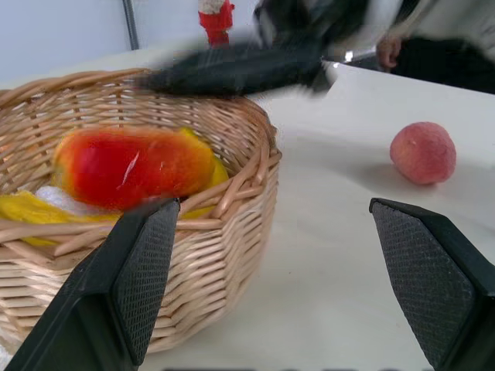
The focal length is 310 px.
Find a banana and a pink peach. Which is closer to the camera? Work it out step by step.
Banana: at (32, 208), depth ≈ 17.9 cm
Pink peach: at (422, 152), depth ≈ 29.4 cm
Depths: 17.9 < 29.4
Closer to the camera: banana
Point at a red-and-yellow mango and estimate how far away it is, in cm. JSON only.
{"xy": [131, 165], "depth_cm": 17.5}
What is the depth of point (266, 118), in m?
0.202
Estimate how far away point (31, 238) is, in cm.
11.2
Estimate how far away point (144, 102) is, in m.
0.265
